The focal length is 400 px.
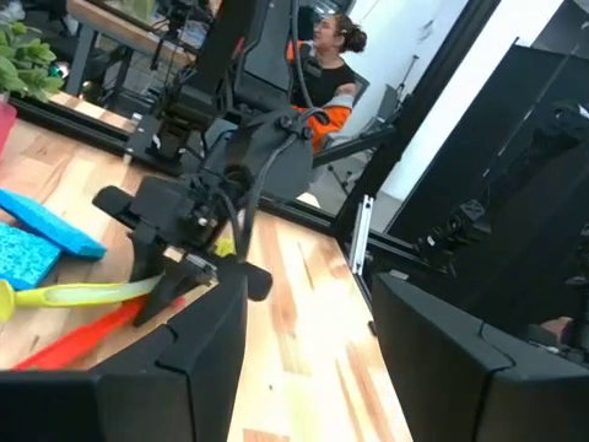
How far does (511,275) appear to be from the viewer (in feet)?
7.41

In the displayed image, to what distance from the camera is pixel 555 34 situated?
3408 millimetres

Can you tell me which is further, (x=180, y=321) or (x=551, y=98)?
(x=551, y=98)

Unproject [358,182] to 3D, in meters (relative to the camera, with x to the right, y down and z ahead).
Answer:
(0.120, -0.072, 0.752)

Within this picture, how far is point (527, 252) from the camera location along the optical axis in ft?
7.25

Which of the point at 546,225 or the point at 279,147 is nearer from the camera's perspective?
the point at 279,147

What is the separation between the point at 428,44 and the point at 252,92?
4.34 m

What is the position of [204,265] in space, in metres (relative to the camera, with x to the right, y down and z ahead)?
(-0.081, 0.040, 0.353)

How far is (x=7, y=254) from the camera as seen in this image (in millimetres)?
325

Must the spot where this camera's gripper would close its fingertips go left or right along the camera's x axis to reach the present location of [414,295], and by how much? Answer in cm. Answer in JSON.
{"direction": "right", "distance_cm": 2.2}

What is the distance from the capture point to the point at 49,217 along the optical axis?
15.44 inches

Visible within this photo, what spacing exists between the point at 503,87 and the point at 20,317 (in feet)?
9.63

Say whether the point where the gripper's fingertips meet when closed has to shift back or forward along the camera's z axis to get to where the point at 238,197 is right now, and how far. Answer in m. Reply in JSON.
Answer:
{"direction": "forward", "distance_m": 0.236}

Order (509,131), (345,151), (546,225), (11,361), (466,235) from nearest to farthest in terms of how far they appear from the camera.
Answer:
1. (11,361)
2. (345,151)
3. (466,235)
4. (546,225)
5. (509,131)

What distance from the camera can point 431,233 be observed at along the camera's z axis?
0.88m

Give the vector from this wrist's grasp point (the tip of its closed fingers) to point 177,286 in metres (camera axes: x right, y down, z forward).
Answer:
(-0.111, 0.039, 0.243)

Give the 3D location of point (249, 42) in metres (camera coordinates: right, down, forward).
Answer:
(-0.044, -0.173, 0.384)

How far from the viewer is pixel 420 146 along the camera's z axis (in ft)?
12.49

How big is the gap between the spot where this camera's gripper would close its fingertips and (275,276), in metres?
0.46

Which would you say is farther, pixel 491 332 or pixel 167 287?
pixel 167 287

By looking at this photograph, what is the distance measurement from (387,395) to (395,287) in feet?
1.40

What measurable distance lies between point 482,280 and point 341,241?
194.5 cm

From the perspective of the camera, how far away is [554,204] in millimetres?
2158

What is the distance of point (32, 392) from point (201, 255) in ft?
1.08

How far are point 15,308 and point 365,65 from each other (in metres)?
4.35

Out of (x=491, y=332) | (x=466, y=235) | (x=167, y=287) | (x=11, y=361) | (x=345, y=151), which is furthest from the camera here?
(x=466, y=235)

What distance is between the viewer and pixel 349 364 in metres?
0.48
